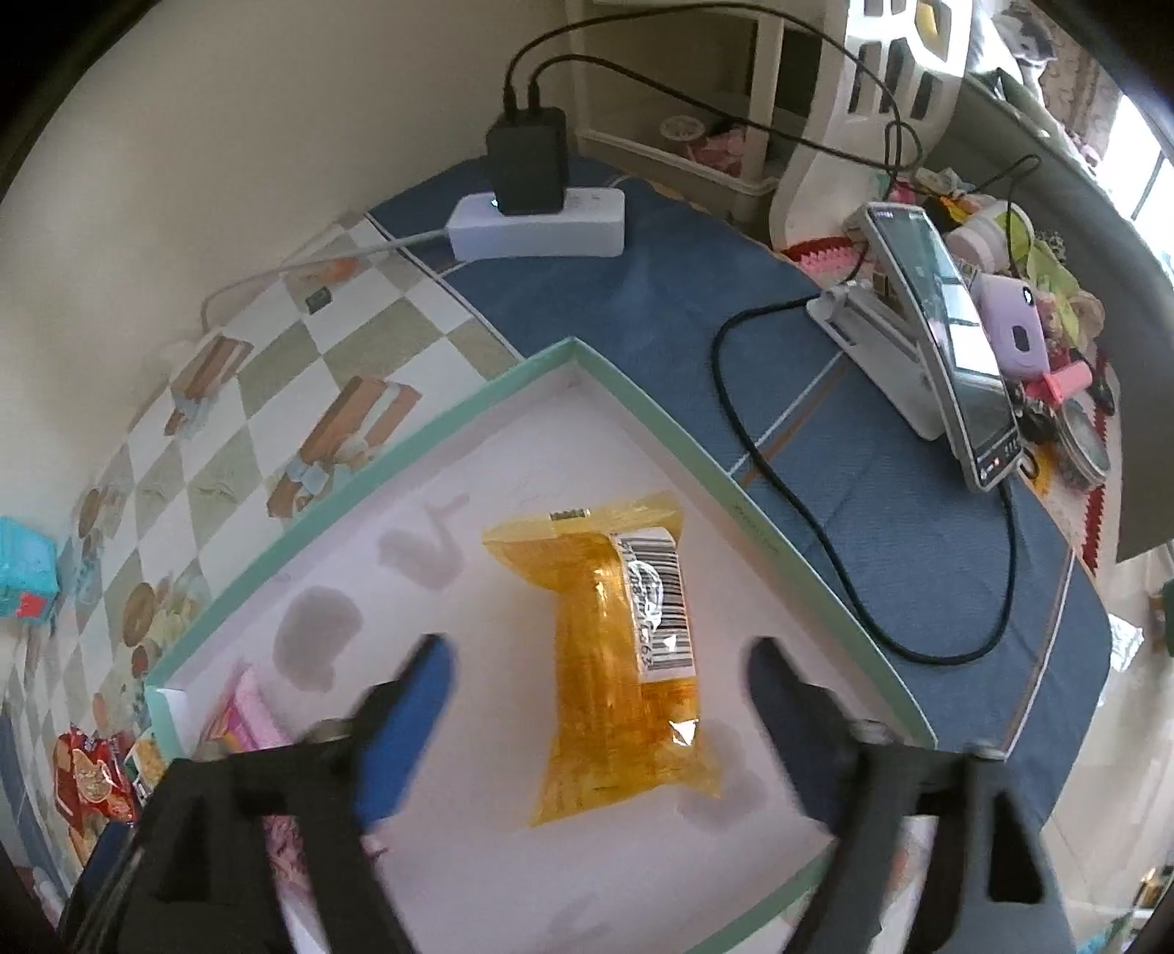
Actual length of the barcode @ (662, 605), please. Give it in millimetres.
46 millimetres
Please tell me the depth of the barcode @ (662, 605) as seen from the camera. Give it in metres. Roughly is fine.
0.13 metres
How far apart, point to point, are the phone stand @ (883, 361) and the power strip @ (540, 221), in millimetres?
225 millimetres
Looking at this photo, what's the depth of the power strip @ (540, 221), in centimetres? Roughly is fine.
24 centimetres
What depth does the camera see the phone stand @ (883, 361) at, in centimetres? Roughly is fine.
21 centimetres
